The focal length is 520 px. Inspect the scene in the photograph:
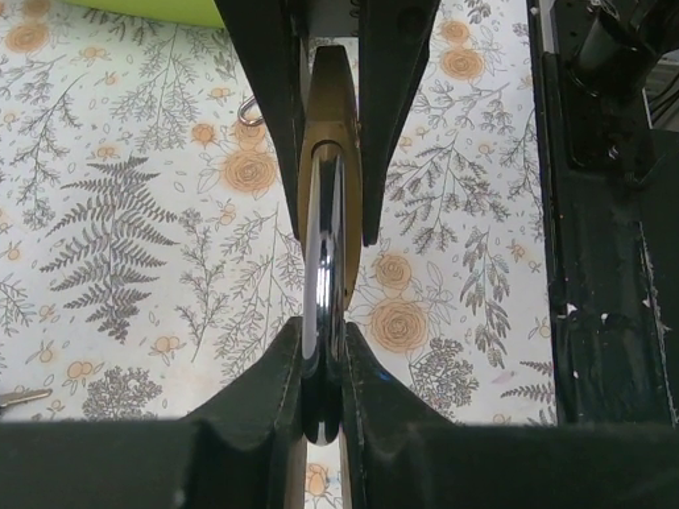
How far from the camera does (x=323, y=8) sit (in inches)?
7.05

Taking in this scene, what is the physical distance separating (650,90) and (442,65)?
18.8 cm

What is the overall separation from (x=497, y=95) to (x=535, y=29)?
0.097m

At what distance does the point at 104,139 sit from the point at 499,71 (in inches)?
13.80

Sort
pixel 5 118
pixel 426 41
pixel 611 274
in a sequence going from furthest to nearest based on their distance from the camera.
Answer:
1. pixel 5 118
2. pixel 611 274
3. pixel 426 41

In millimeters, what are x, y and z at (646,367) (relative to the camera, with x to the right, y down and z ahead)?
(213, 78, 358)

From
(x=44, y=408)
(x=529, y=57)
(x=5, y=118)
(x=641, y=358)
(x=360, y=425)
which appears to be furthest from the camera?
(x=529, y=57)

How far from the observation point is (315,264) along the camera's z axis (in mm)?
111

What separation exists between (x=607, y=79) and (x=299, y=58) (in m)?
0.375

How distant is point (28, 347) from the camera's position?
1.144ft

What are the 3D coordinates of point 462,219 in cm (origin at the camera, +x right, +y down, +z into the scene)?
(9.5, -2.7, 40.4)

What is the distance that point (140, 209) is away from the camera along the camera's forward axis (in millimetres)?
400

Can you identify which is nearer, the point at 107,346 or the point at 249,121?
the point at 107,346

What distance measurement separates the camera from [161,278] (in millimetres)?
374

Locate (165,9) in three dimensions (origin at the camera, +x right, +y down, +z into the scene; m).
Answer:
(-0.157, -0.221, 0.466)

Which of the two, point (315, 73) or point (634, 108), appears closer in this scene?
point (315, 73)

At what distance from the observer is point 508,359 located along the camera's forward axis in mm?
355

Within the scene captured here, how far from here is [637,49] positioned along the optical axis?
40.8 centimetres

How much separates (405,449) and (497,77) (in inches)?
19.11

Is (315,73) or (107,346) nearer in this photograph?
(315,73)

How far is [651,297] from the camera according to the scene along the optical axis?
37.9cm

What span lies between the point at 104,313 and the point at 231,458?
14.08 inches

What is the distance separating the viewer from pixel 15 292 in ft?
1.201
